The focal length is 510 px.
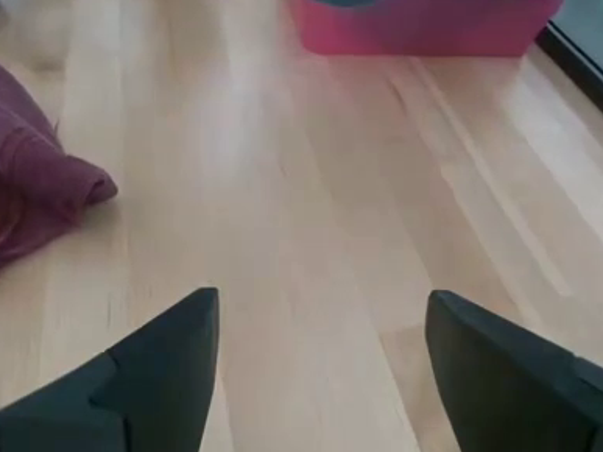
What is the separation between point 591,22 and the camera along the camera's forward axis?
2367 millimetres

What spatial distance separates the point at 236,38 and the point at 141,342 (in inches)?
17.91

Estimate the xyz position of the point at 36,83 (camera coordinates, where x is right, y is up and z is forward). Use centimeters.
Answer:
(-21.6, 11.6, 40.3)

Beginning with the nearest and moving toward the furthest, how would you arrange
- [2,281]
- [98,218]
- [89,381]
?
[89,381] < [2,281] < [98,218]

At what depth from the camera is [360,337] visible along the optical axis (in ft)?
0.970

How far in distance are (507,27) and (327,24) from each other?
0.174 m

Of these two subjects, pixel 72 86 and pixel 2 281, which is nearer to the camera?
pixel 2 281

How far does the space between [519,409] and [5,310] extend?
28.2 centimetres

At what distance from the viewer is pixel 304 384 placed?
0.273 m

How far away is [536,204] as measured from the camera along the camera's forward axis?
38.9 centimetres

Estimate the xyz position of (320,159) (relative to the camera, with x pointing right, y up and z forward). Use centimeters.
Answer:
(1.4, 5.0, 39.0)

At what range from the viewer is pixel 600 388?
0.067m

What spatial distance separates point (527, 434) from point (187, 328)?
5.3 cm

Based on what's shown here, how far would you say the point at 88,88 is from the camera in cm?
40.7

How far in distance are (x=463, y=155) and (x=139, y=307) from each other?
277 mm

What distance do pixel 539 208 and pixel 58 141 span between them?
358 mm

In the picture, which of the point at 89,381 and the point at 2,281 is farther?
the point at 2,281

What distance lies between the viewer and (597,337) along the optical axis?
0.318 m

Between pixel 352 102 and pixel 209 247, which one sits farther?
pixel 352 102

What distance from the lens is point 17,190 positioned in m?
0.293

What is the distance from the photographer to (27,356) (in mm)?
260

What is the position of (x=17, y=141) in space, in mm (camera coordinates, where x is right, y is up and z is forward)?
(-165, 49, 287)

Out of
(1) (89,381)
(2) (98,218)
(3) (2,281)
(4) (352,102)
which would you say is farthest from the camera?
(4) (352,102)
